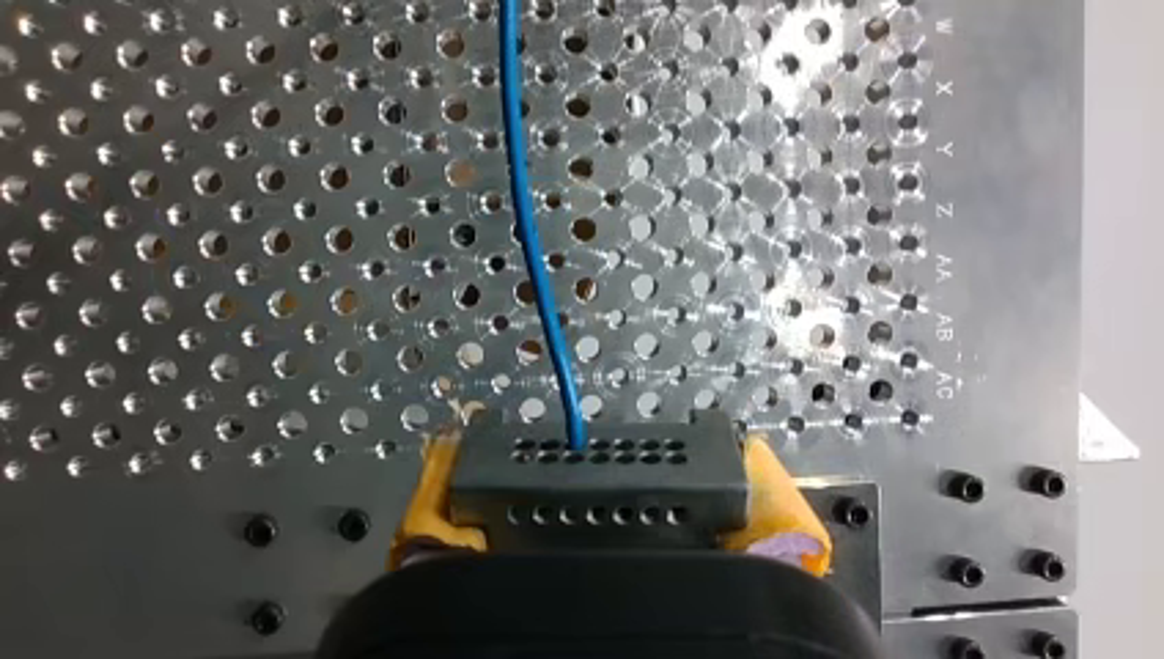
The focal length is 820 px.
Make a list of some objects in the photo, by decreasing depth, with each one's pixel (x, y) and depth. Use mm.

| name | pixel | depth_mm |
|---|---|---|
| white triangular piece | [1099, 437] | 311 |
| black screw | [1050, 567] | 294 |
| black screw | [967, 572] | 293 |
| black screw | [1041, 481] | 291 |
| black screw | [964, 487] | 287 |
| black screw | [855, 514] | 284 |
| black screw | [270, 616] | 279 |
| black screw | [355, 523] | 279 |
| black screw | [259, 531] | 276 |

